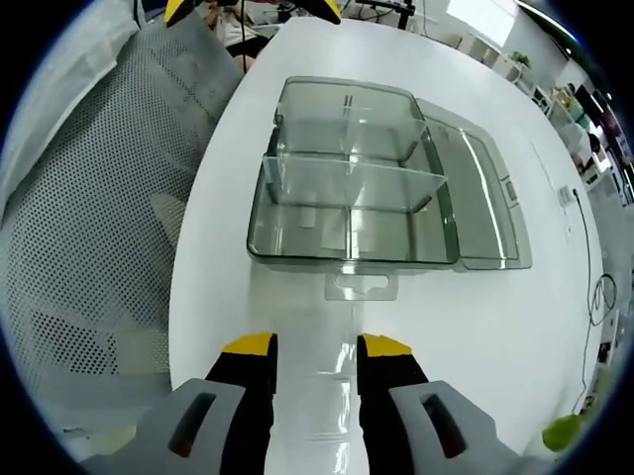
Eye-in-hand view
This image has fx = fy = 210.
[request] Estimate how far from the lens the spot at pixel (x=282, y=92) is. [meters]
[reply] Close to 0.134 m.
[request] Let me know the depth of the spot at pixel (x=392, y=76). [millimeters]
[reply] 232 mm, roughly.
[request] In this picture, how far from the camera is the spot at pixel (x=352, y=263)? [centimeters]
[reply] Roughly 9.7 cm from the viewpoint.
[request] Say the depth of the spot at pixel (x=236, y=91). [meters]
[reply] Depth: 0.208 m.
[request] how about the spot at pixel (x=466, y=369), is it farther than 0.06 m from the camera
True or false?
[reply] true
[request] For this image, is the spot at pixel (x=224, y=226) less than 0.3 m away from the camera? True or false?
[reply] true
